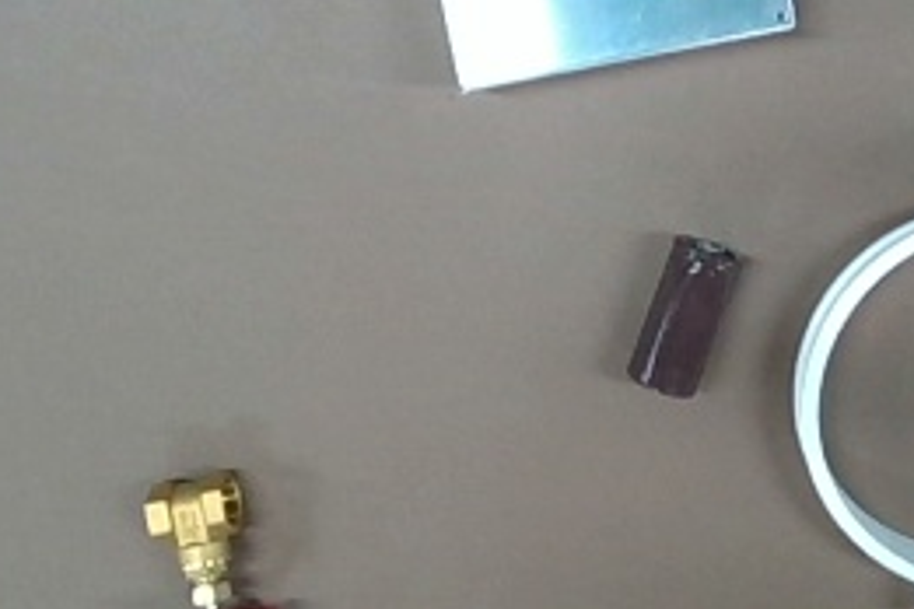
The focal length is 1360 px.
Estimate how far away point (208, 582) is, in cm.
57.5
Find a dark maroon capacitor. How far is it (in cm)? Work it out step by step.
Pixel: (705, 271)
Edge pixels: (658, 391), (711, 243)
Apparent size = sqrt((711 - 658)^2 + (391 - 243)^2) = 157 px
Real size: about 6.4 cm
Distance = focal length * real size / apparent size = 1360 * 6.4 / 157 = 55.4 cm
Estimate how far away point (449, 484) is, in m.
0.59
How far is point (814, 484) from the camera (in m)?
0.56
